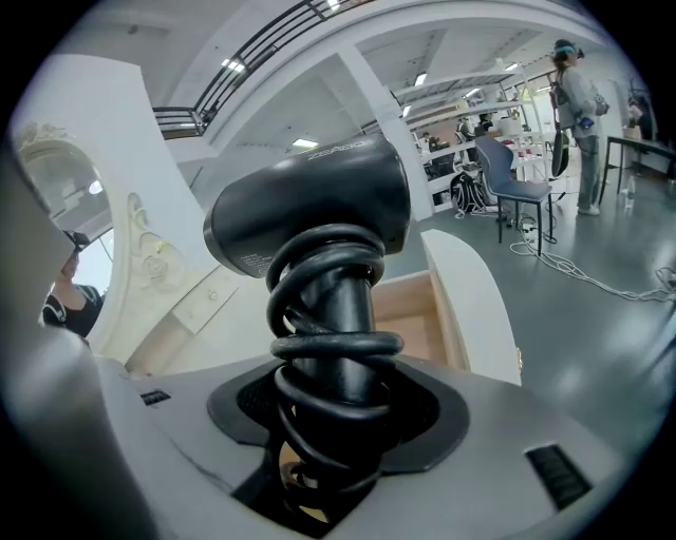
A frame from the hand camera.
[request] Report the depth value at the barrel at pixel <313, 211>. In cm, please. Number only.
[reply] 7.9
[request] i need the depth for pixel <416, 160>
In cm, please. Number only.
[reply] 151.2
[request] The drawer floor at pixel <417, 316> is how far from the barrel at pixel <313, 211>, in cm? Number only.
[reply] 23.5
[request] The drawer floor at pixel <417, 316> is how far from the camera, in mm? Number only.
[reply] 235
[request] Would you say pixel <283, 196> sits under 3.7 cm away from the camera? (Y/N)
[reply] N
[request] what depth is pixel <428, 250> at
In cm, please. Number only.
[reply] 20.7
